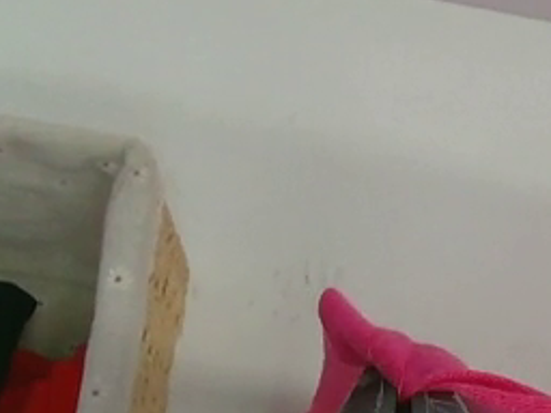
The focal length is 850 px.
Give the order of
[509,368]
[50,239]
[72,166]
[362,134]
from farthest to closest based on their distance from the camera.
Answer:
[362,134], [509,368], [50,239], [72,166]

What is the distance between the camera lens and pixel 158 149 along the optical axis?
22.75 inches

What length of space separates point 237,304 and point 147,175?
0.18 metres

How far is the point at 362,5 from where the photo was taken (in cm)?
62.0

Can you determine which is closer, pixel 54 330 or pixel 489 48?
pixel 54 330

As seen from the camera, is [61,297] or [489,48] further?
[489,48]

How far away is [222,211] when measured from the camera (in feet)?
1.85

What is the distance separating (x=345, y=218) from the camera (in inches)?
22.14

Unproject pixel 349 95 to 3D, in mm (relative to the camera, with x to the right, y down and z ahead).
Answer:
(53, -76, 595)

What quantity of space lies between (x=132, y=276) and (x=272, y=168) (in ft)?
0.75

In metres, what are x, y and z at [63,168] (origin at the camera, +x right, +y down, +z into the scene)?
(-0.093, -0.016, 0.399)

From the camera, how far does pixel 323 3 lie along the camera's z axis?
0.62 meters

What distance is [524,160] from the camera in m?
0.58

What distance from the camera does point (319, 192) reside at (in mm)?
569

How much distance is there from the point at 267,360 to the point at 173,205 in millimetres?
118

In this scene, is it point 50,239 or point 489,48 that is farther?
point 489,48

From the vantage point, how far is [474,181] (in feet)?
1.88

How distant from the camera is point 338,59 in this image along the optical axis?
60.5 centimetres

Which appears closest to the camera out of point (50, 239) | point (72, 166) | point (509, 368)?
point (72, 166)

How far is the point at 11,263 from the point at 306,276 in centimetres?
17.3

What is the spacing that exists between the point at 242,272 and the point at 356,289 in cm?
7.4

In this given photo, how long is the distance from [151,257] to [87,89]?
0.25m

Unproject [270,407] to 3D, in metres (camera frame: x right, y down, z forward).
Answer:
(-0.003, 0.123, 0.516)
